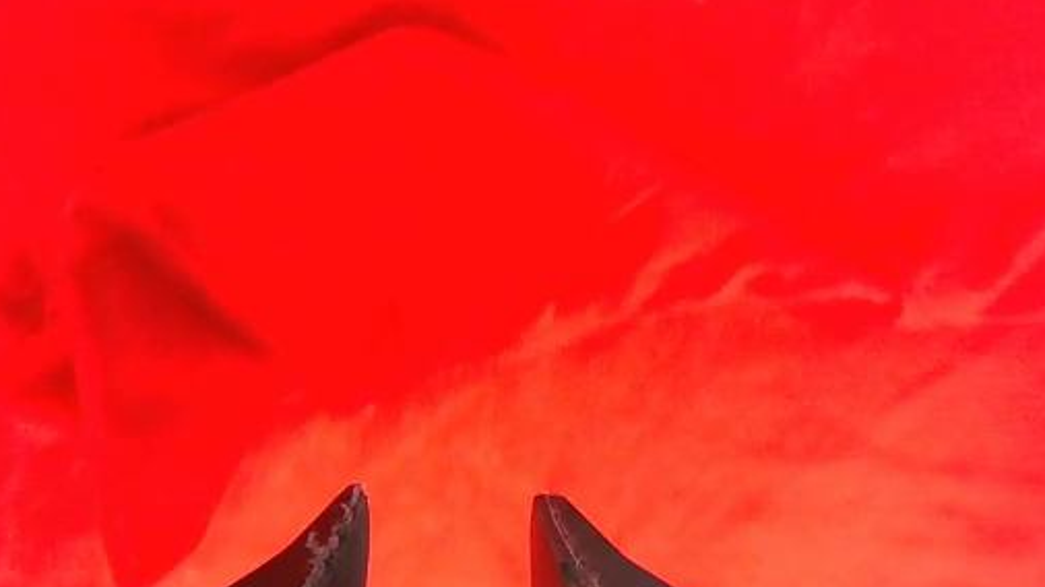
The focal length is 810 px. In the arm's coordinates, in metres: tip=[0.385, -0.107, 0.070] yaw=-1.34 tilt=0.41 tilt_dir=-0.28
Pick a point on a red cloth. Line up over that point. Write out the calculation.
Red cloth: pixel (703, 224)
Where the gripper would land: (410, 382)
Gap right in the image ≈ 0.067 m
Gap up in the image ≈ 0.036 m
Image right, in the arm's axes = (cos(yaw), sin(yaw)) = (cos(-1.34), sin(-1.34)) = (0.229, -0.973)
Image up, in the arm's axes = (-sin(yaw), cos(yaw)) = (0.973, 0.229)
Move = gap right · image right + gap up · image up = 0.067 · (0.229, -0.973) + 0.036 · (0.973, 0.229) = (0.050, -0.057) m
Target = tip + move = (0.385, -0.107) + (0.050, -0.057) = (0.435, -0.164) m
Distance to move = √(0.050² + (-0.057)²) = 0.076 m
Lined up to begin with (within 0.02 m)? 0.076 ≥ 0.02, so no
